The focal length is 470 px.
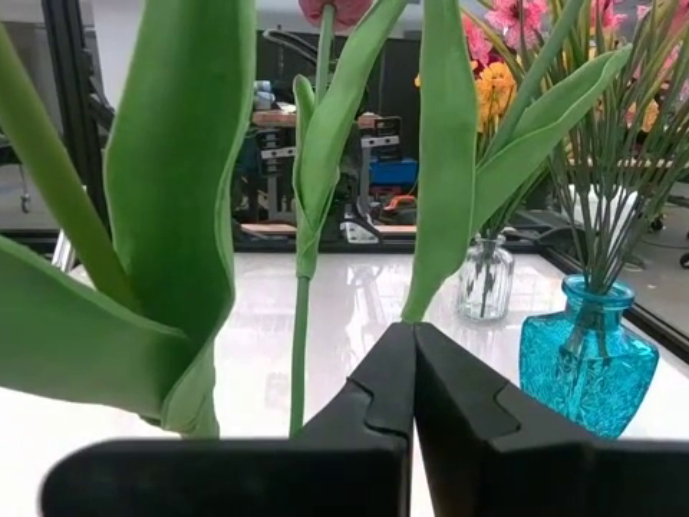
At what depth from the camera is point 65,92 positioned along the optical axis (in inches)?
26.20

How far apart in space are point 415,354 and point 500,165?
0.07 metres

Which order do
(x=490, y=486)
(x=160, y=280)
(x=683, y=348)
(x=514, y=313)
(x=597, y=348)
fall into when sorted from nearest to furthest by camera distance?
(x=490, y=486)
(x=160, y=280)
(x=597, y=348)
(x=683, y=348)
(x=514, y=313)

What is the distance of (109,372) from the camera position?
7.6 cm

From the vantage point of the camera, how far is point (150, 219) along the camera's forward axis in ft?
0.26

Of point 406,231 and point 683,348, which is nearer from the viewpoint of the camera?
point 683,348

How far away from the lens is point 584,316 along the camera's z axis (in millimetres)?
298

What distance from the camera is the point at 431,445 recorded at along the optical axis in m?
0.08

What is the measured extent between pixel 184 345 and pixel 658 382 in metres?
0.47

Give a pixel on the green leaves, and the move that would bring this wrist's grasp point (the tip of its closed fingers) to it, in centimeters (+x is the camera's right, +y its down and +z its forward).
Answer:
[181,187], offset (-4.3, -3.0, -3.3)

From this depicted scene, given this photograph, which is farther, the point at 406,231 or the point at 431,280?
the point at 406,231

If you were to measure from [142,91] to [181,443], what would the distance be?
0.05 m

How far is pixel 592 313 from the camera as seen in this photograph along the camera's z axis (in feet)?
0.97

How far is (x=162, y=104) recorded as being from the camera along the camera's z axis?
0.231 feet

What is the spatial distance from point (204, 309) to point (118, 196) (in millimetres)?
23

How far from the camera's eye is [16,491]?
11.56 inches

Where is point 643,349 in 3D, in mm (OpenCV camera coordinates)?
(194, 59, 288)

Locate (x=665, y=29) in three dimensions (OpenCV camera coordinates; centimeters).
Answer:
(15.8, -11.3, 21.8)
